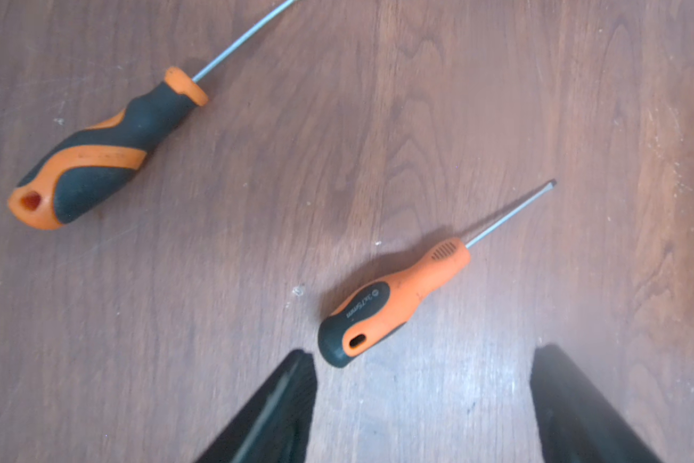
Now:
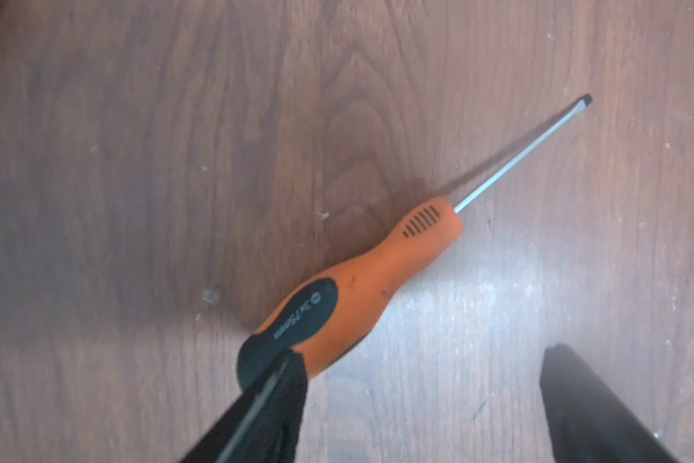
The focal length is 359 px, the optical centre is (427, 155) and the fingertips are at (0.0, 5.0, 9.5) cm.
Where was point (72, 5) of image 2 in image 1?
[251, 99]
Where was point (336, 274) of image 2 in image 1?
[388, 279]
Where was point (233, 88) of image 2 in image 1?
[333, 154]
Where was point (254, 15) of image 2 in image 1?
[352, 113]
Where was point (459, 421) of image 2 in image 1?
[457, 415]
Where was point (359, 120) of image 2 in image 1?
[407, 182]
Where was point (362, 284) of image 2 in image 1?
[404, 288]
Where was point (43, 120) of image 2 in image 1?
[220, 164]
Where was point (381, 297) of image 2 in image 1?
[416, 298]
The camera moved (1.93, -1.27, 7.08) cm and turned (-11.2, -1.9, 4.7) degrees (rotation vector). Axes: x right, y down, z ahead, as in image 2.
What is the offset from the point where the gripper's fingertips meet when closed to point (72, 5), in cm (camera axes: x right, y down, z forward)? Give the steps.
Match in image 1: (251, 99)
Lens distortion: small
With the camera's turn undone = (251, 99) rotated by (11.2, 1.9, -4.7) degrees = (251, 40)
Shift in x = 251 - 72 = 179 px
Pixels from centre = 251 - 427 = -176 px
Depth = (focal length · move right - pixels from centre · move ahead) / shift = (359 · 1.93 - (-176) · 7.08) / 179 = (692.87 - (-1246.08)) / 179 = 1938.95 / 179 = 10.8 cm
Right of the camera ≈ -10.7 cm
Down from the camera ≈ -4.3 cm
Offset = (right, down, depth) - fingertips = (-10.7, -4.3, 10.8) - (0.0, 5.0, 9.5) = (-10.7, -9.3, 1.3) cm
Would closing now pinch that exact spot? no
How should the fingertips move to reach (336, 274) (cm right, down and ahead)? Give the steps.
Match in image 1: (388, 279)
Lens distortion: small
With the camera's turn undone = (388, 279) rotated by (11.2, 1.9, -4.7) degrees = (409, 207)
Shift in x = 409 - 336 = 73 px
Pixels from centre = 409 - 427 = -18 px
Depth = (focal length · move right - pixels from centre · move ahead) / shift = (359 · 1.93 - (-18) · 7.08) / 73 = (692.87 - (-127.44)) / 73 = 820.31 / 73 = 11.2 cm
Right of the camera ≈ -2.8 cm
Down from the camera ≈ 3.4 cm
Offset = (right, down, depth) - fingertips = (-2.8, 3.4, 11.2) - (0.0, 5.0, 9.5) = (-2.8, -1.6, 1.7) cm
Would closing now pinch that exact spot? no
